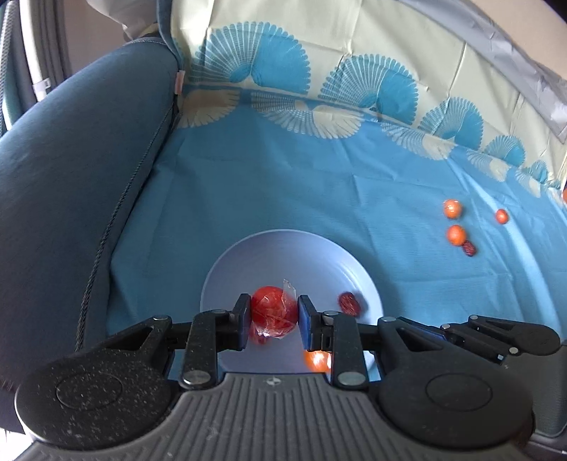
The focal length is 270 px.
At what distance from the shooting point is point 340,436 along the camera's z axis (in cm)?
4.1

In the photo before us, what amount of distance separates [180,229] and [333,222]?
0.211 m

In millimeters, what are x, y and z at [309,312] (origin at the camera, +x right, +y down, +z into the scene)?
(15, 34, 114)

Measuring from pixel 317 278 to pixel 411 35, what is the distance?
598 millimetres

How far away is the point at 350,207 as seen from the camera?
1.306ft

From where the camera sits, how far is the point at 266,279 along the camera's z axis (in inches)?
11.48

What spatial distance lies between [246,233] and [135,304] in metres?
0.162

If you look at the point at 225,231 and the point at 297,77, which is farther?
the point at 297,77

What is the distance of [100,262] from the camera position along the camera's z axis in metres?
0.236

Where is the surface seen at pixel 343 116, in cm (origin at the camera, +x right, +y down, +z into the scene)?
(15.5, -27.7, 55.2)

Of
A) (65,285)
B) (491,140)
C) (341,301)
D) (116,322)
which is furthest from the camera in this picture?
(491,140)

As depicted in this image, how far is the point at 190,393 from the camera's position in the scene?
0.174 ft

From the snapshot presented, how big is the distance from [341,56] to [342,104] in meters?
0.118

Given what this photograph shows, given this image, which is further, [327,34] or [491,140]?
[491,140]

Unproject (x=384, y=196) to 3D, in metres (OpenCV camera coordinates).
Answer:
(0.188, -0.068, 0.427)

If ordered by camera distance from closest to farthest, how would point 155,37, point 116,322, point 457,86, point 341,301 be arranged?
point 116,322
point 341,301
point 155,37
point 457,86

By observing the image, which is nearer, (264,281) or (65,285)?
(65,285)

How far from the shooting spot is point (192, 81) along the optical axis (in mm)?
480

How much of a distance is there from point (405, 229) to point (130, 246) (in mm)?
399

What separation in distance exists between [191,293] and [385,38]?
2.074ft

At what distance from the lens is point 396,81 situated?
506 mm

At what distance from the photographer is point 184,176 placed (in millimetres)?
380

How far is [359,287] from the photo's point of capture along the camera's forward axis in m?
0.295
